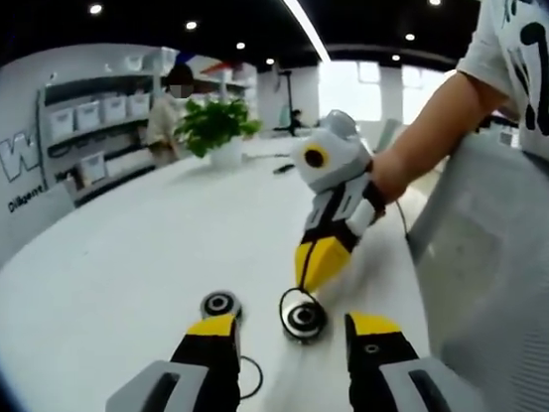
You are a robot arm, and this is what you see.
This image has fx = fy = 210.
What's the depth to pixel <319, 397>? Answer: 4.2 in
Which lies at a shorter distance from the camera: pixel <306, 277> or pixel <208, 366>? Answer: pixel <208, 366>
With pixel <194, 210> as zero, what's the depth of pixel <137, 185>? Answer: 14.5 in
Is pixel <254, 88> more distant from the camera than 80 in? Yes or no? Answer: yes
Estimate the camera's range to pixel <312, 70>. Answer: 165.5 in
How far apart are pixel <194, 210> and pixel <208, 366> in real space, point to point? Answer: 17.2 in
